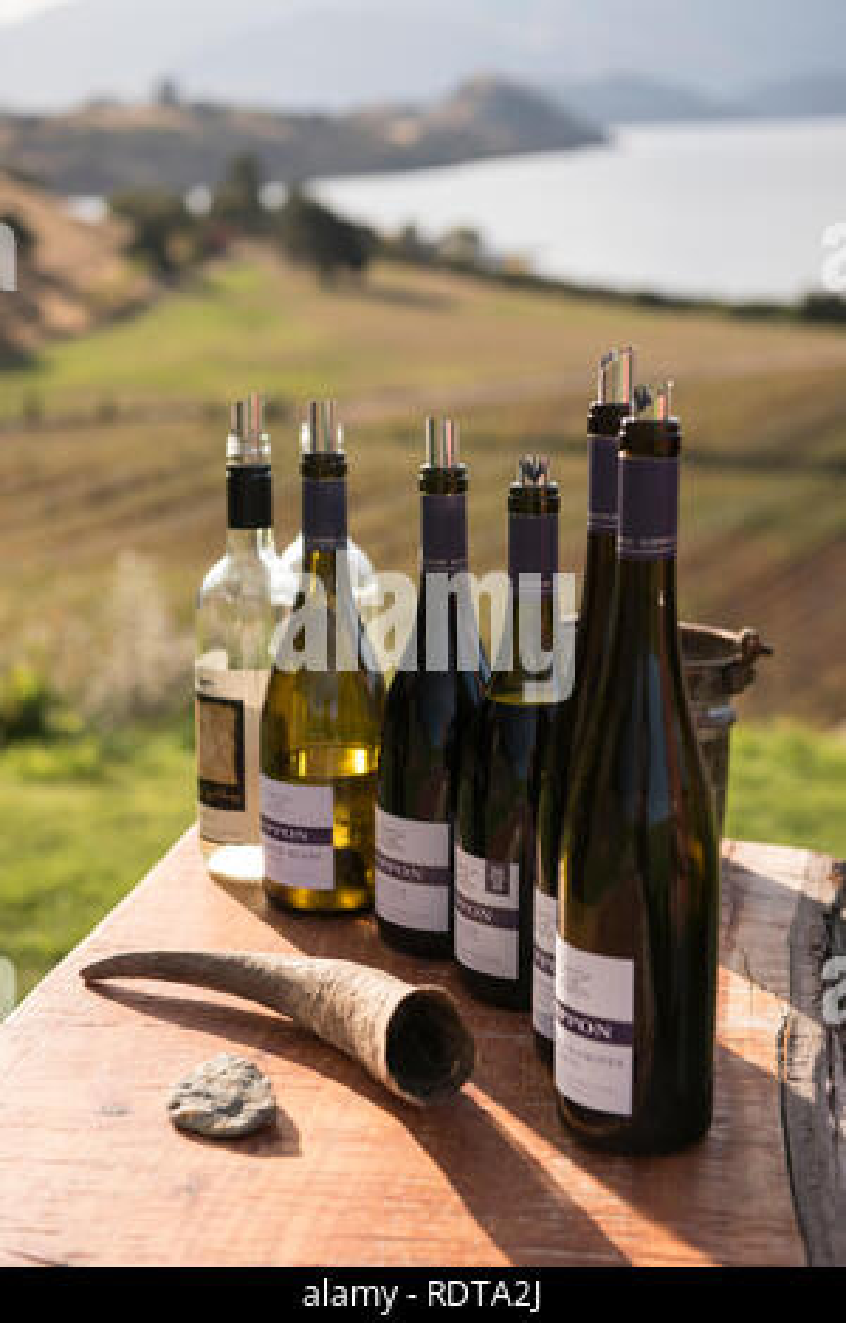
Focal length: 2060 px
Query: does the metal bucket exceed 1900 millimeters in distance from the camera
Answer in JSON.
Result: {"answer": false}
Query: Camera-to-gray stone range (millimeters)? Answer in JSON.
Result: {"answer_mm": 970}
Query: How far does the wine bottle at pixel <641, 850> lie from the point of view of this shot (millimeters)? Answer in JSON.
Result: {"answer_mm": 916}
Query: distance between the wine bottle at pixel <641, 850> and the point at <497, 937> (millimeters)? Answer in JSON.
Result: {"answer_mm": 137}
